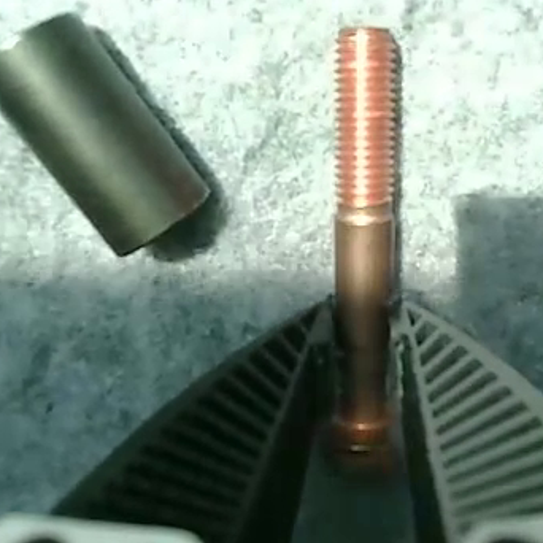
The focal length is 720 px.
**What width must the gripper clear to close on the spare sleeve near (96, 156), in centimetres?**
1.8 cm.

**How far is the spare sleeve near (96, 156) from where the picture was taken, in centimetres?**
10.6 cm.

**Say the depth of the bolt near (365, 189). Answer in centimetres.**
11.8 cm.

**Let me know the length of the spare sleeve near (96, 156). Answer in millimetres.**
34 mm.

